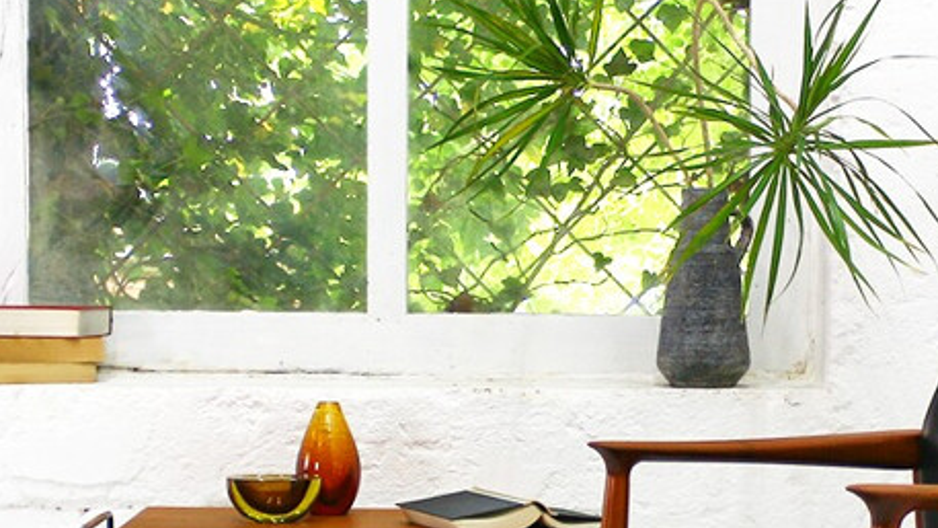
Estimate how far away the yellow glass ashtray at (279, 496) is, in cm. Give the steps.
Edges: (226, 491), (320, 491)
Actual size ≈ 14.1 cm
Size in the image = 320 - 226 = 94 px
Focal length ≈ 1840 px
Depth = focal length · actual size / size in the image = 1840 · 14.1 / 94 = 276.0 cm
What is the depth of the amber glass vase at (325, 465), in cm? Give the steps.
Edges: (329, 401), (328, 516)
Actual size ≈ 17.9 cm
Size in the image = √((329 - 328)² + (516 - 401)²) = 115 px
Depth = focal length · actual size / size in the image = 1840 · 17.9 / 115 = 286.4 cm
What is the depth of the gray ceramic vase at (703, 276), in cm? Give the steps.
Edges: (704, 189), (703, 389)
Actual size ≈ 33.5 cm
Size in the image = √((704 - 703)² + (389 - 189)²) = 200 px
Depth = focal length · actual size / size in the image = 1840 · 33.5 / 200 = 308.2 cm
